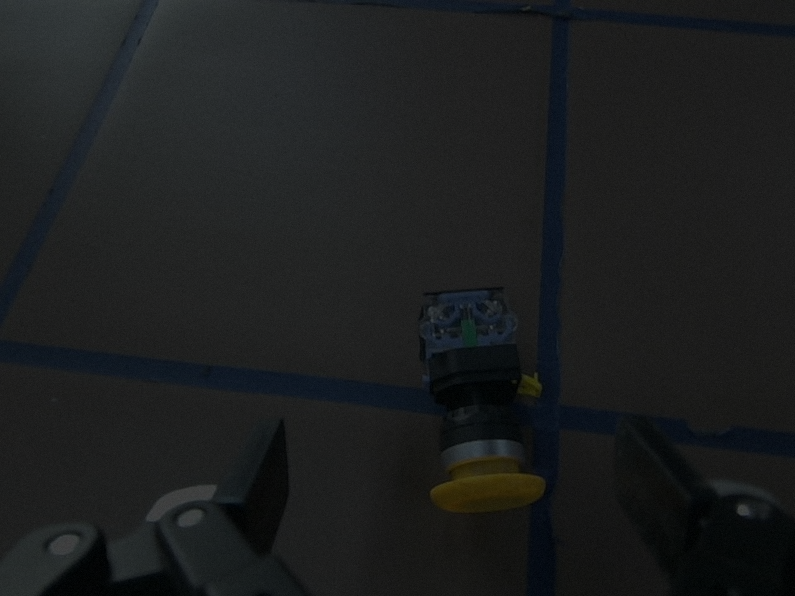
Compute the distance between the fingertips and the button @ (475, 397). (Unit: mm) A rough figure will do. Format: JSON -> {"result_mm": 50}
